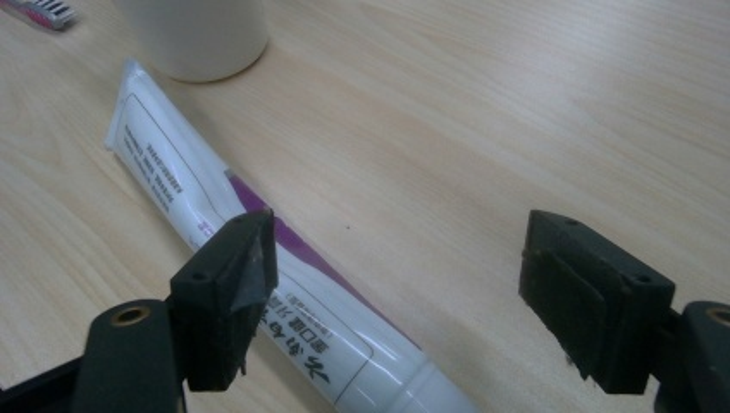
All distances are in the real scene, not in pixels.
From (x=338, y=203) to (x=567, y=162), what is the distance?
0.358 ft

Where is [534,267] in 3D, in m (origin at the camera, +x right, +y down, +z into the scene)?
(0.041, 0.015, 0.089)

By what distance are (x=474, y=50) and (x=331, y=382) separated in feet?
0.643

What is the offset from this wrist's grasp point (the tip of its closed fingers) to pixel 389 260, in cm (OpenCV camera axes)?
(0.2, 1.5, 3.9)

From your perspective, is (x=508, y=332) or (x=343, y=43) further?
(x=343, y=43)

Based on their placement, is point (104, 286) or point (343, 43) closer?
point (104, 286)

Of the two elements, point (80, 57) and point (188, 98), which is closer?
point (188, 98)

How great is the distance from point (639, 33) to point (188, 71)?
26.2cm

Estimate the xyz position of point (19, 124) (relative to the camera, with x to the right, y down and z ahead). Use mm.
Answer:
(-181, -43, 196)

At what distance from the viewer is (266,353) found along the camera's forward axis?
0.440 feet

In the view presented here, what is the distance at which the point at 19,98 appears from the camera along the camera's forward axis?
8.11 inches

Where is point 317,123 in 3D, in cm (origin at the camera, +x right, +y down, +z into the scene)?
(-2.4, -4.3, 19.1)

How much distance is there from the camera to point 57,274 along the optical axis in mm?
152

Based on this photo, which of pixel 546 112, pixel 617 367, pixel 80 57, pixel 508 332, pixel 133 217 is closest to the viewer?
pixel 617 367

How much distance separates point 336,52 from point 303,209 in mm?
108

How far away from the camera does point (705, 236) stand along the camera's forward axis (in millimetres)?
154

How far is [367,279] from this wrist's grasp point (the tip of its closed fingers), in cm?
4.3

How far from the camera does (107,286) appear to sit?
0.149 m

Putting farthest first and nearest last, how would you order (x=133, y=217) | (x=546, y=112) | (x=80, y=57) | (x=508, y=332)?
(x=80, y=57) → (x=546, y=112) → (x=133, y=217) → (x=508, y=332)

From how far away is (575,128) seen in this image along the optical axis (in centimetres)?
18.6

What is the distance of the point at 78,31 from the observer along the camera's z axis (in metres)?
0.237

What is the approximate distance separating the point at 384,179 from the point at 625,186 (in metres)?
0.109

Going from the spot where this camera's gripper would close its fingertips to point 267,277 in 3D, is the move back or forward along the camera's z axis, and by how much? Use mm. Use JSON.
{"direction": "back", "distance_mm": 21}

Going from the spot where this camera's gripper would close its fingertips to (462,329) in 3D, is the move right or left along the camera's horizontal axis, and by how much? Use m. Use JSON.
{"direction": "right", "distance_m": 0.027}

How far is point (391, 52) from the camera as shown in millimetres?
219

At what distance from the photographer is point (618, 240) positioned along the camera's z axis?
0.154 metres

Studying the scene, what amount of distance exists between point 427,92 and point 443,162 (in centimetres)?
4.8
